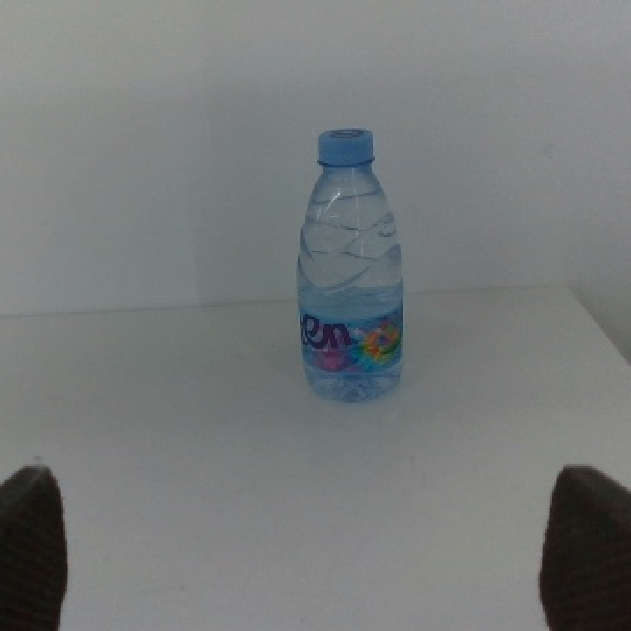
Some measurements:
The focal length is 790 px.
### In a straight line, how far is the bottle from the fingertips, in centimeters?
My estimate: 35.5 cm.

